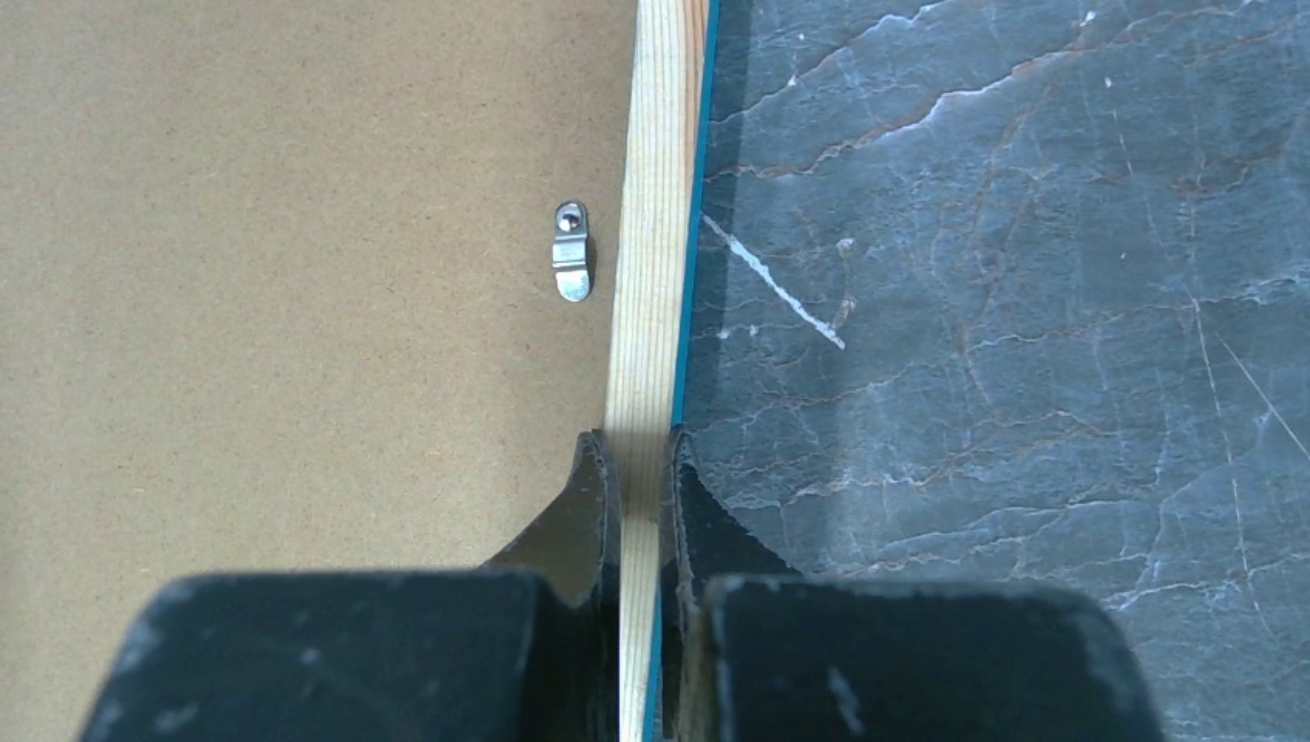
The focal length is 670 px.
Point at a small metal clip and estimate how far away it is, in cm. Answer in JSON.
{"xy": [570, 255], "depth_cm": 15.4}
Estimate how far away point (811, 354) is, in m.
0.16
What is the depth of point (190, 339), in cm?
17.1
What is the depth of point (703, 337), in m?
0.16
